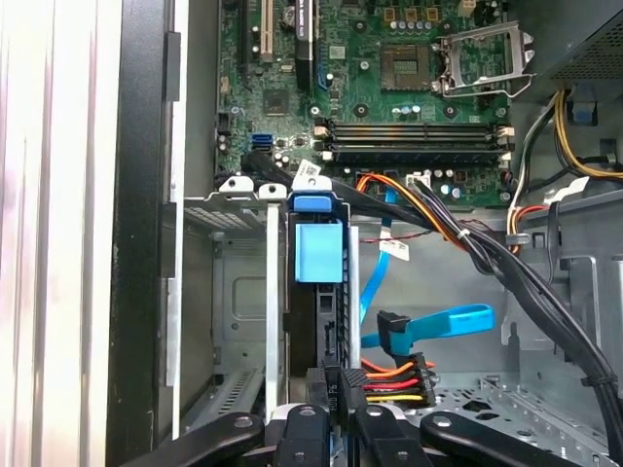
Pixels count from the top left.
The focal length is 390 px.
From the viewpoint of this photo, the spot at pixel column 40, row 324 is 326 mm away.
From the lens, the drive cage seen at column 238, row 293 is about 324 mm away.
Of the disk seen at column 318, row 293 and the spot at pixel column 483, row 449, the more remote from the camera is the disk seen at column 318, row 293.
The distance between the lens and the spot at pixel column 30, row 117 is 340 mm.
